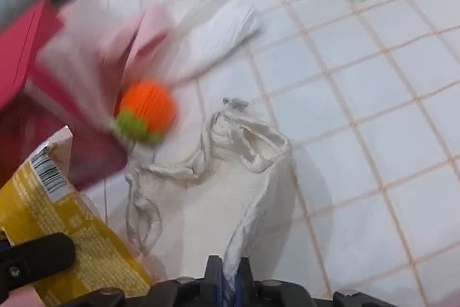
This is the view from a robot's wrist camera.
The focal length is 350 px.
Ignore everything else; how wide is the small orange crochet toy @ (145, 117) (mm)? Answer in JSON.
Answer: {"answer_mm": 44}
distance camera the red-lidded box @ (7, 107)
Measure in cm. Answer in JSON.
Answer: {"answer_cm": 18.8}
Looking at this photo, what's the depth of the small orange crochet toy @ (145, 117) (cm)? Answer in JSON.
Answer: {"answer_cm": 24.6}
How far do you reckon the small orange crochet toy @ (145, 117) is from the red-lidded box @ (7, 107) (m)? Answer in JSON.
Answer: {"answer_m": 0.100}
